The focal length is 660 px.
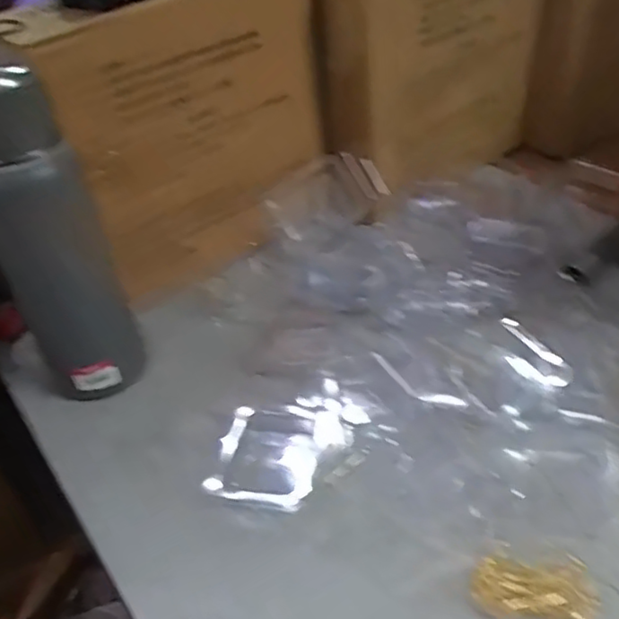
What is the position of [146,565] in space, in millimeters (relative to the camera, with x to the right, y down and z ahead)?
(-111, 174, 456)

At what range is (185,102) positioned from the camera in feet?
1.98

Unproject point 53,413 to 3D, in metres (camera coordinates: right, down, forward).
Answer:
(-0.220, 0.089, 0.573)

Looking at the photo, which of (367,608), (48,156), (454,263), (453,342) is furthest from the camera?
(454,263)

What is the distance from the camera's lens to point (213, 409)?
56.2cm

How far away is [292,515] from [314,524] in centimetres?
1.8

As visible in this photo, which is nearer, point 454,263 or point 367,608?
point 367,608

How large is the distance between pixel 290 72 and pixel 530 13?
297mm

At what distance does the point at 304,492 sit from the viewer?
48.5 cm

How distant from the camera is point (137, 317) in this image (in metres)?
0.65

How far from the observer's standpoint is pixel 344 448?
506 mm

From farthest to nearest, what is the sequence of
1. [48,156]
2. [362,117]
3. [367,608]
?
[362,117] > [48,156] > [367,608]

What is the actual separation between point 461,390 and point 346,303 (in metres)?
0.15

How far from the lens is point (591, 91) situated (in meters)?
0.83

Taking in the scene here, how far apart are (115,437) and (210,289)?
0.21m

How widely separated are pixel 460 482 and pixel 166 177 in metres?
0.38

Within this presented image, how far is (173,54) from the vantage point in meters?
0.57

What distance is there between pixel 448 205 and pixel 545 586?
35.9cm

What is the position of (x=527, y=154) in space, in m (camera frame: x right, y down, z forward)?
(0.291, -0.207, 0.877)

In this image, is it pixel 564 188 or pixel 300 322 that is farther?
pixel 564 188

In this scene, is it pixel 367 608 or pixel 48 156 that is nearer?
pixel 367 608

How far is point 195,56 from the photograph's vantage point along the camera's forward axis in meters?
0.59

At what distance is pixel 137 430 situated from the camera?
546mm
